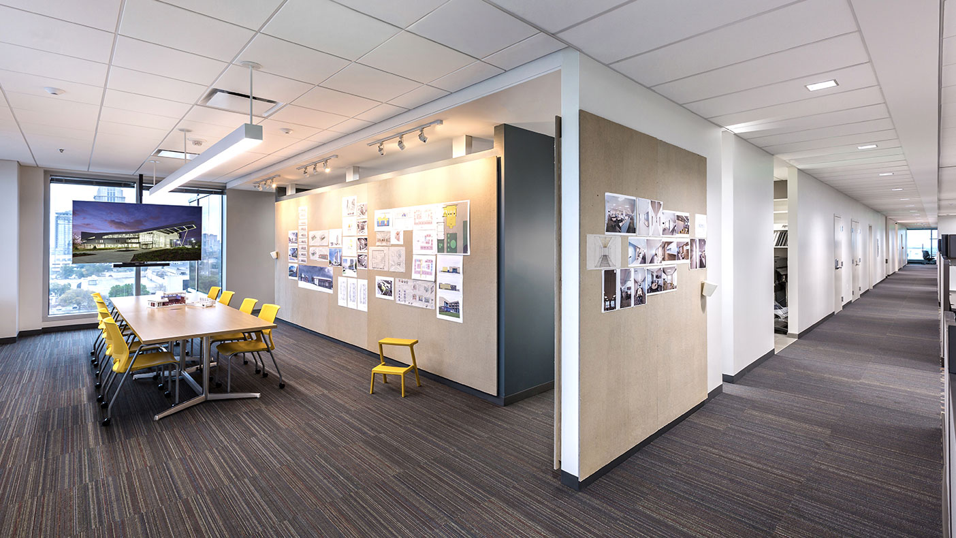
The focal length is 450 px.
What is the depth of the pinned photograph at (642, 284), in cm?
338.4
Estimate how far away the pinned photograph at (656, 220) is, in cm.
354.1
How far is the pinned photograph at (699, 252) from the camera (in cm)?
414.8
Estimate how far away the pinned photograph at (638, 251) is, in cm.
335.7
